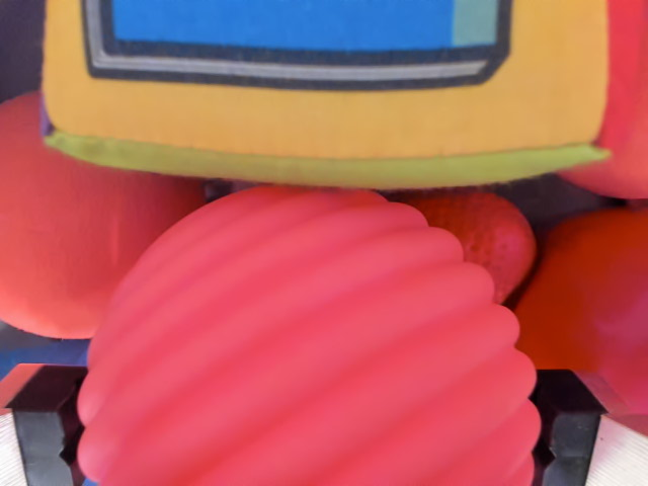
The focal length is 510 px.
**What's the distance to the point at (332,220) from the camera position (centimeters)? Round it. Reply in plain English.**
Roughly 8 centimeters.

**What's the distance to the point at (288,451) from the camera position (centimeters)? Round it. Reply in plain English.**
Roughly 6 centimeters.

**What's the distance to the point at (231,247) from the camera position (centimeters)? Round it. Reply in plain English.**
Roughly 8 centimeters.

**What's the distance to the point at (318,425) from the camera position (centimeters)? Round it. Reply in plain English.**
Roughly 6 centimeters.

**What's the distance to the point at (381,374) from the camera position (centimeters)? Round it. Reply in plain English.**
Roughly 7 centimeters.

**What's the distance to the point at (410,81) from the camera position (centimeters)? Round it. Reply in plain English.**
Roughly 6 centimeters.

